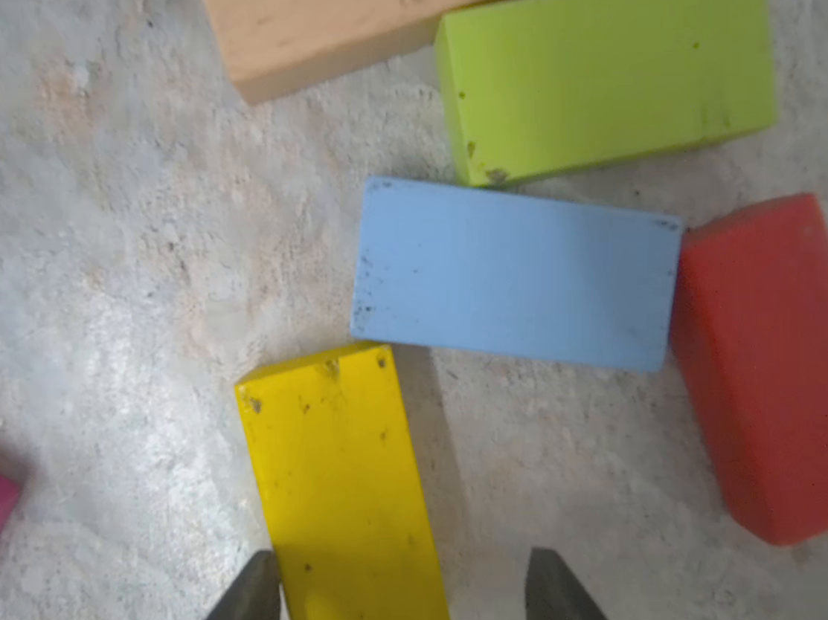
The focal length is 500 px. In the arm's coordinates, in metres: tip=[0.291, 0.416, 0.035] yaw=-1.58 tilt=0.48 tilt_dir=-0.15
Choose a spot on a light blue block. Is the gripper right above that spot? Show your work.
Light blue block: pixel (489, 270)
Going straight down, the gripper lands at: (405, 570)
Error right in the picture ≈ 0.015 m
Error up in the picture ≈ 0.053 m
Picture right, in the arm's axes = (cos(yaw), sin(yaw)) = (cos(-1.58), sin(-1.58)) = (-0.009, -1.000)
Picture up, in the arm's axes = (-sin(yaw), cos(yaw)) = (1.000, -0.009)
Move = error right × picture right + error up × picture up = 0.015 × (-0.009, -1.000) + 0.053 × (1.000, -0.009) = (0.053, -0.015) m
Goal = tip + move = (0.291, 0.416) + (0.053, -0.015) = (0.344, 0.401) m
Length of the move = √(0.053² + (-0.015)²) = 0.055 m
Lined up (within 0.02 m)? 0.055 ≥ 0.02, so no
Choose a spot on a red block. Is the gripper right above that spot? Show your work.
Red block: pixel (767, 345)
Going straight down, the gripper lands at: (405, 570)
Error right in the picture ≈ 0.070 m
Error up in the picture ≈ 0.041 m
Picture right, in the arm's axes = (cos(yaw), sin(yaw)) = (cos(-1.58), sin(-1.58)) = (-0.009, -1.000)
Picture up, in the arm's axes = (-sin(yaw), cos(yaw)) = (1.000, -0.009)
Move = error right × picture right + error up × picture up = 0.070 × (-0.009, -1.000) + 0.041 × (1.000, -0.009) = (0.040, -0.070) m
Goal = tip + move = (0.291, 0.416) + (0.040, -0.070) = (0.331, 0.346) m
Length of the move = √(0.040² + (-0.070)²) = 0.081 m
Lined up (within 0.02 m)? 0.081 ≥ 0.02, so no
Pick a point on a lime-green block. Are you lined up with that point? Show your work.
Lime-green block: pixel (623, 69)
Going straight down, the gripper lands at: (405, 570)
Error right in the picture ≈ 0.039 m
Error up in the picture ≈ 0.088 m
Picture right, in the arm's axes = (cos(yaw), sin(yaw)) = (cos(-1.58), sin(-1.58)) = (-0.009, -1.000)
Picture up, in the arm's axes = (-sin(yaw), cos(yaw)) = (1.000, -0.009)
Move = error right × picture right + error up × picture up = 0.039 × (-0.009, -1.000) + 0.088 × (1.000, -0.009) = (0.088, -0.040) m
Goal = tip + move = (0.291, 0.416) + (0.088, -0.040) = (0.379, 0.376) m
Length of the move = √(0.088² + (-0.040)²) = 0.097 m
Lined up (within 0.02 m)? 0.097 ≥ 0.02, so no
